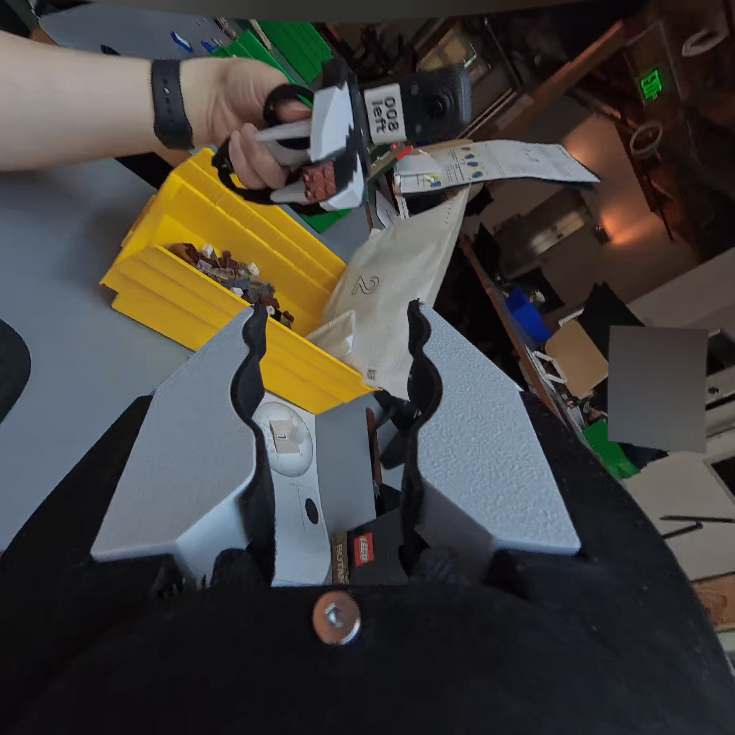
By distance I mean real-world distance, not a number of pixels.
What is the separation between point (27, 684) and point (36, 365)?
321mm

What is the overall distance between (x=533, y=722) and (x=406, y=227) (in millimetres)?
524

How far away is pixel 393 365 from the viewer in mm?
426

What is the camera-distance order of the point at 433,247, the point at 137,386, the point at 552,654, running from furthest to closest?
the point at 433,247 > the point at 137,386 > the point at 552,654

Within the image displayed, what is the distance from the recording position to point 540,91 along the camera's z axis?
14.807 feet

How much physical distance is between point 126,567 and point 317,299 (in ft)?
1.853

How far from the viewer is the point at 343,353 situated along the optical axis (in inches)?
17.39

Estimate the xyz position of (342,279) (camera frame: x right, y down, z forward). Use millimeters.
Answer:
(-37, -125, 547)

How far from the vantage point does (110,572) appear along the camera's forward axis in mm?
59

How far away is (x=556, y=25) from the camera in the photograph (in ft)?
13.395

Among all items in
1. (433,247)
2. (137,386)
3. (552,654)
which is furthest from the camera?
(433,247)

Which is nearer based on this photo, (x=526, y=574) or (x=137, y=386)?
(x=526, y=574)

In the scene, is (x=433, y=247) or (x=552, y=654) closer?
(x=552, y=654)

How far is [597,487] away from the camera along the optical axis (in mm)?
75

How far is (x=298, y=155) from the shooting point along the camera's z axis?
269 mm

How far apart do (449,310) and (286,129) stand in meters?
3.658

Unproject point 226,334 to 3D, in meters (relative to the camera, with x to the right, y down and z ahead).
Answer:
(-0.041, -0.010, 0.111)

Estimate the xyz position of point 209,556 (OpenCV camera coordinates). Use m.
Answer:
(-0.026, 0.031, 0.067)

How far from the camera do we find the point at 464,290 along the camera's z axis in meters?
2.525

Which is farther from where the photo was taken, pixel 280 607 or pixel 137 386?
pixel 137 386

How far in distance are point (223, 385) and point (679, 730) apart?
89 mm

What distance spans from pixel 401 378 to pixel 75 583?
36.7 cm

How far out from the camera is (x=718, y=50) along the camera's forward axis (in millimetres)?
4015
